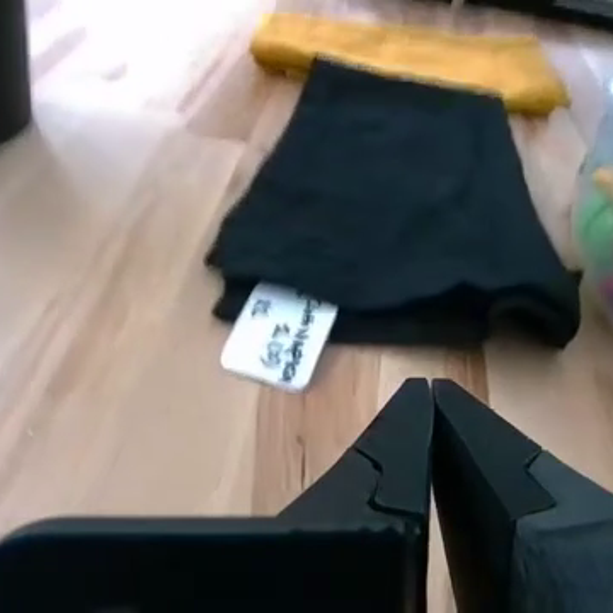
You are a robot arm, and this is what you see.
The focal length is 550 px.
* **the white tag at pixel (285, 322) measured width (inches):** 1.4
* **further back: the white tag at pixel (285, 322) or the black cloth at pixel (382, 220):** black cloth
